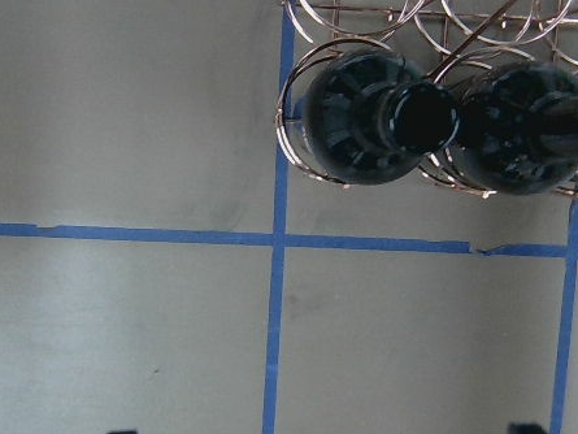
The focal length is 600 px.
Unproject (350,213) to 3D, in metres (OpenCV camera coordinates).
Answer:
(0.048, -0.003, 0.477)

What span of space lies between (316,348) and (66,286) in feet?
0.671

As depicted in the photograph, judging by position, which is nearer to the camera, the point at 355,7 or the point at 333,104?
the point at 333,104

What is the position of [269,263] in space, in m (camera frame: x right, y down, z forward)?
(-0.016, 0.037, 0.478)

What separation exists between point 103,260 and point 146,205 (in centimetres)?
5.5

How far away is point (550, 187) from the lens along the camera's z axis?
0.324 metres

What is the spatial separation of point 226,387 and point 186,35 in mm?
280

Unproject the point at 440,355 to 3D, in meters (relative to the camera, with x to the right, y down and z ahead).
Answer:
(0.123, 0.112, 0.490)

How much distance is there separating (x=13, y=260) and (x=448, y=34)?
15.08 inches

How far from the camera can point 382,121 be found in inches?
8.99

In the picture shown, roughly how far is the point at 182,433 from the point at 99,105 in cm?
27.0

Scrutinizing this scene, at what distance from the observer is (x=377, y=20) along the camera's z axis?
1.520 feet

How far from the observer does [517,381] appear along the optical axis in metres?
0.495

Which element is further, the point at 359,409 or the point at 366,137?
the point at 359,409

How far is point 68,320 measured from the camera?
47.5cm

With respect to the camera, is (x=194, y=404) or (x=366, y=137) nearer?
(x=366, y=137)

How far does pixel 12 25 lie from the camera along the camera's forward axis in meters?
0.453

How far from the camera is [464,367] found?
0.492 m

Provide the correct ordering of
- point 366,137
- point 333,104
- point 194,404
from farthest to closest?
point 194,404
point 333,104
point 366,137

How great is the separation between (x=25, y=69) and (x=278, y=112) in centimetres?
19.7

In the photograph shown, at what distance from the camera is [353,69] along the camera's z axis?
30.7cm

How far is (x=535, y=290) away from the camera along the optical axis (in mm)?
489

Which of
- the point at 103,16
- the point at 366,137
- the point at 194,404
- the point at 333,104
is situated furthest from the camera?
the point at 194,404
